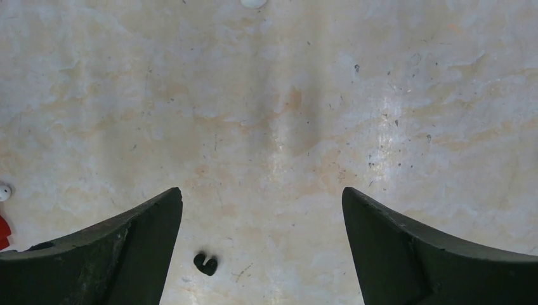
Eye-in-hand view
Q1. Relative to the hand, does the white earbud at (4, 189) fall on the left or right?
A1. left

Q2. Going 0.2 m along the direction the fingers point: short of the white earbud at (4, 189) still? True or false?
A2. false

